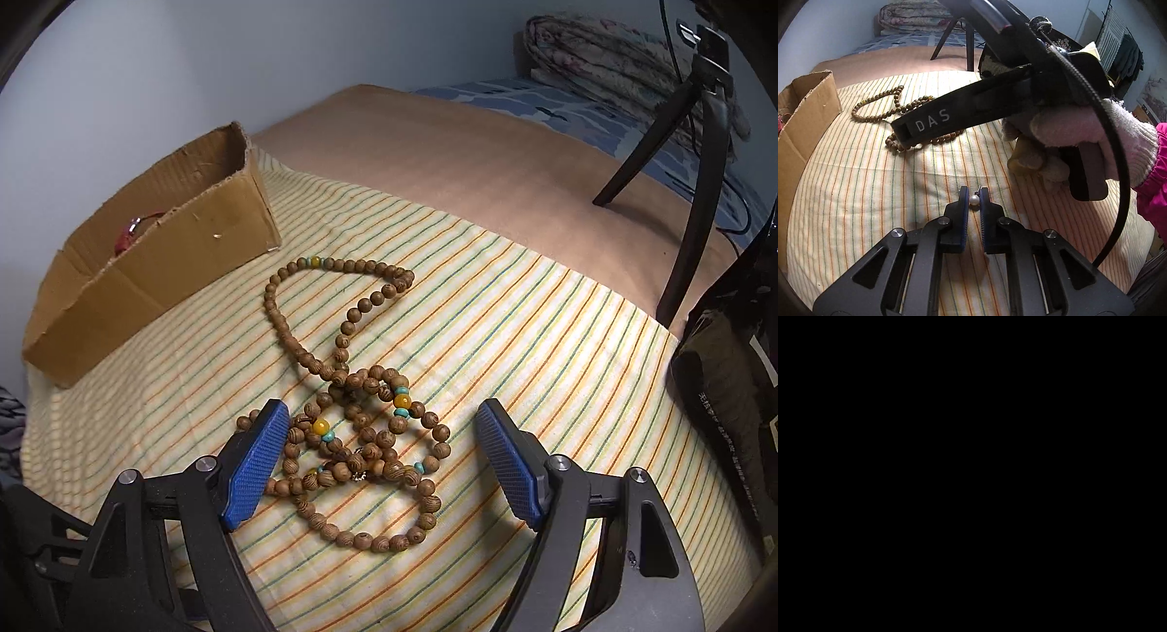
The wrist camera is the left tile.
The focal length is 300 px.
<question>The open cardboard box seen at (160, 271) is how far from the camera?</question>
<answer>145 mm</answer>
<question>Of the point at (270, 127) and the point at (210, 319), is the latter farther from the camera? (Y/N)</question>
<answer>N</answer>
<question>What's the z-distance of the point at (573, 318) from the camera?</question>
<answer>128 mm</answer>
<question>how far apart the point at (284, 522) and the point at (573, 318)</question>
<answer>160 mm</answer>
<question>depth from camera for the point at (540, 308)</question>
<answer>135 mm</answer>
